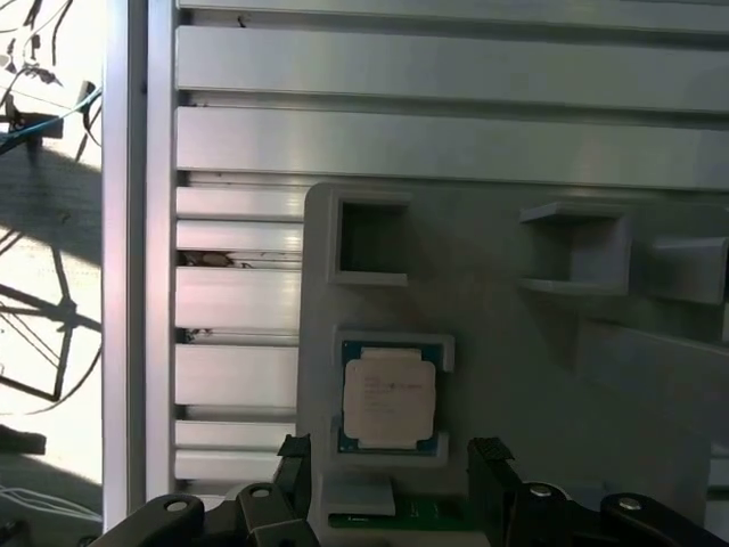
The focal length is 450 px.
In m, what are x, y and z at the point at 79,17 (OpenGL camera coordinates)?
(-0.638, 0.584, -0.995)

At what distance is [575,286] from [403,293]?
0.255ft

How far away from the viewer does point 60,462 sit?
3.466 feet

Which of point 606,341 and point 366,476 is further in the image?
point 366,476

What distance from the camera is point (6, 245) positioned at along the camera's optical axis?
1.016m

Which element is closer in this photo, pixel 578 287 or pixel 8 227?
pixel 578 287

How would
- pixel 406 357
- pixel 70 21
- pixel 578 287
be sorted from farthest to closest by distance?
pixel 70 21
pixel 406 357
pixel 578 287

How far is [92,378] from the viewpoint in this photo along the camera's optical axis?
41.07 inches

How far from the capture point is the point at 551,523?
3.77 inches

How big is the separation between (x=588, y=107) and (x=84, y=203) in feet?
3.591

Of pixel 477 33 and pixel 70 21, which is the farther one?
pixel 70 21

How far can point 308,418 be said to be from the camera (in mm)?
224

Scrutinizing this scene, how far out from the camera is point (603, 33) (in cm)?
22.6

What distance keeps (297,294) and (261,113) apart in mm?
92

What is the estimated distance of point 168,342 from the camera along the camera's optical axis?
228 millimetres

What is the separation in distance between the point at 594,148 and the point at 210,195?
0.196 metres

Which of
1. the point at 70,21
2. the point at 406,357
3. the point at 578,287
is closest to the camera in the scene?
the point at 578,287

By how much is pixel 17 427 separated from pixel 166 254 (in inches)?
45.19

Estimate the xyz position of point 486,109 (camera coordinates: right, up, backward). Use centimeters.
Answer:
(6.2, 8.5, -22.7)

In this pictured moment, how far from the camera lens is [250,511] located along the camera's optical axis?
0.095m

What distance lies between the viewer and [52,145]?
1006 millimetres

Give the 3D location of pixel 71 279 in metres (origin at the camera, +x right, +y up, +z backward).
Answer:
(-0.675, -0.002, -1.027)
